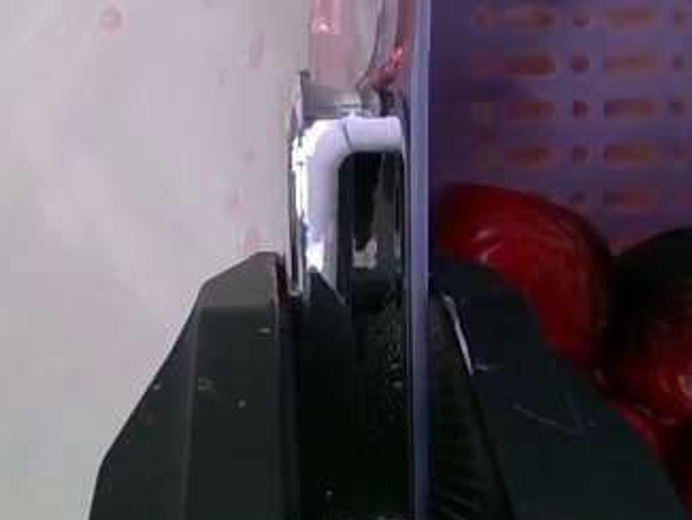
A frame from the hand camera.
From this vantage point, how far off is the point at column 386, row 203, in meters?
0.074 m from the camera.

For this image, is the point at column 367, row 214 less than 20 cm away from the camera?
yes

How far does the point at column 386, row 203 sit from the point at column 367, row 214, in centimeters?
About 0.2 cm, straight-line.

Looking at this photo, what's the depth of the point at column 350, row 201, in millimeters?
74 mm.

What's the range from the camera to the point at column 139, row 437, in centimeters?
Depth: 6.7 cm.

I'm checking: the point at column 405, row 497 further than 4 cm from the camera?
yes

